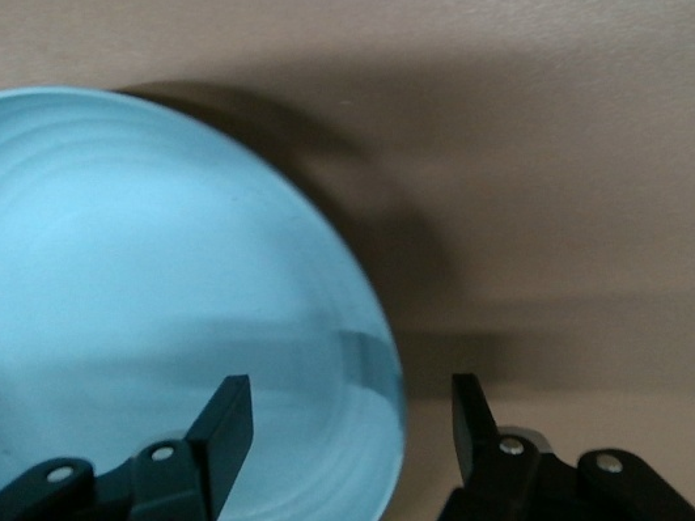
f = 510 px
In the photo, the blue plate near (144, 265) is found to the left of the gripper.
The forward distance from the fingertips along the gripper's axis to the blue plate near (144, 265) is 0.019 m.
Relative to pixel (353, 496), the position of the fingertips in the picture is higher.
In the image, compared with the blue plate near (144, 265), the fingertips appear lower.
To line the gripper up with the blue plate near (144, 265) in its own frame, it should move 0.074 m to the left and 0.038 m up.
